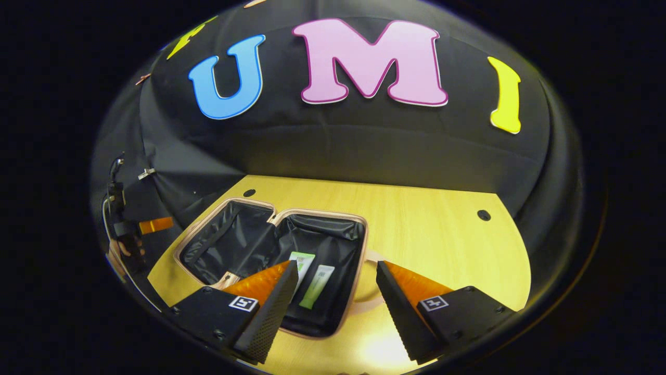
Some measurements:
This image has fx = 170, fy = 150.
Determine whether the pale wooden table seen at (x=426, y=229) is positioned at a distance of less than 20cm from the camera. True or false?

False

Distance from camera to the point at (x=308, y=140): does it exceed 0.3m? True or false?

True

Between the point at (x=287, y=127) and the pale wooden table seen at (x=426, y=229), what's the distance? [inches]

20.5in

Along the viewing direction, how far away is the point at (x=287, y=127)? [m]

0.453m

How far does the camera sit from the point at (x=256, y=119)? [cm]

44.1cm

